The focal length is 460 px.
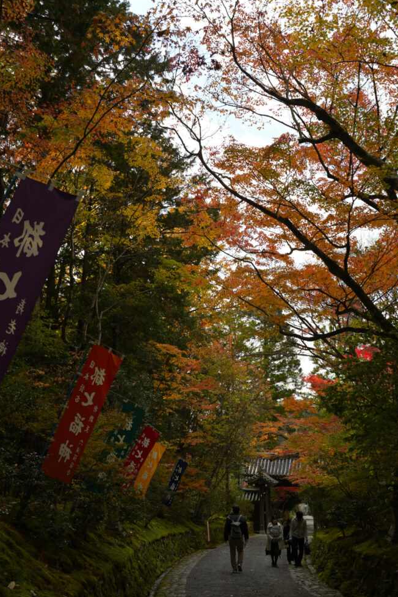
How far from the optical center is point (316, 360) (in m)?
13.5

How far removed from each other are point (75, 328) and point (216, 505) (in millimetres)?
12254

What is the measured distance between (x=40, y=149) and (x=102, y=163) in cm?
480

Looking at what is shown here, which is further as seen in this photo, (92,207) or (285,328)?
(92,207)

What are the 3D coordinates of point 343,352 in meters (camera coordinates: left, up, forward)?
(-2.63, -0.98, 8.34)

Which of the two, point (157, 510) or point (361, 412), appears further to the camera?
point (157, 510)

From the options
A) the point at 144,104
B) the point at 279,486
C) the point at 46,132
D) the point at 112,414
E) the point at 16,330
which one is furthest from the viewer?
the point at 279,486

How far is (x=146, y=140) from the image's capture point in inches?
606

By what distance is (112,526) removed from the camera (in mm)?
10278

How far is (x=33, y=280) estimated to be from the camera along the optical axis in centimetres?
470

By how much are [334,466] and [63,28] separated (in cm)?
1396

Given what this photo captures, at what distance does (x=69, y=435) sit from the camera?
7178 millimetres

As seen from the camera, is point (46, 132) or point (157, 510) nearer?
point (46, 132)

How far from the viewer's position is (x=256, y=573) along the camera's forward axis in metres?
11.8

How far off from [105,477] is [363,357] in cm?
623

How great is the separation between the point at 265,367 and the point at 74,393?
64.3ft

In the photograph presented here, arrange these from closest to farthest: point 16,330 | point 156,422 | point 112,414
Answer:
point 16,330 → point 112,414 → point 156,422

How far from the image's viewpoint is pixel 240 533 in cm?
1118

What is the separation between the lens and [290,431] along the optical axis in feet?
114

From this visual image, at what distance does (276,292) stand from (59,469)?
6070 millimetres

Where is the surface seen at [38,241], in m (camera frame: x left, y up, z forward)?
(1.70, 0.61, 4.85)

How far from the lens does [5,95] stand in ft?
32.7

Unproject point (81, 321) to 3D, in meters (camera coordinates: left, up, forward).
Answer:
(4.10, -0.79, 15.99)
